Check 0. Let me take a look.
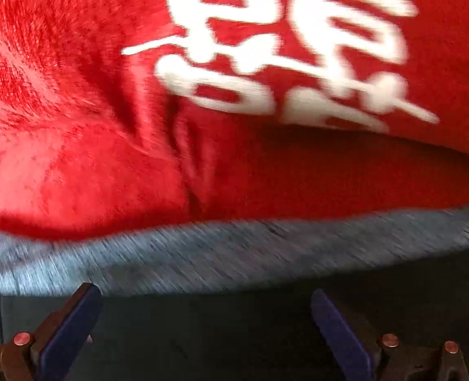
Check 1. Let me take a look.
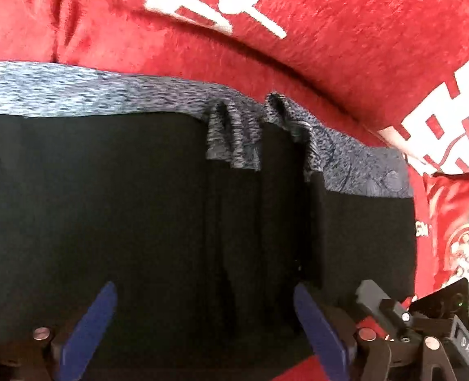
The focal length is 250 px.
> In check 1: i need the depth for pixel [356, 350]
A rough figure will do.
6 centimetres
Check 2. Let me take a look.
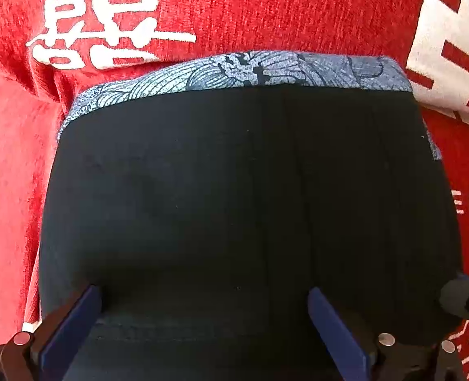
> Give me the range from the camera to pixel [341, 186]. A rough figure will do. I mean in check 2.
12 centimetres
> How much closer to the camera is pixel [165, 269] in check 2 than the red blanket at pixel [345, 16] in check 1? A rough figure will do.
3 centimetres
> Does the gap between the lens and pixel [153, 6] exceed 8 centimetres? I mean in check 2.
yes
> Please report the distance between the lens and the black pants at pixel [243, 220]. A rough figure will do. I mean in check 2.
11 centimetres
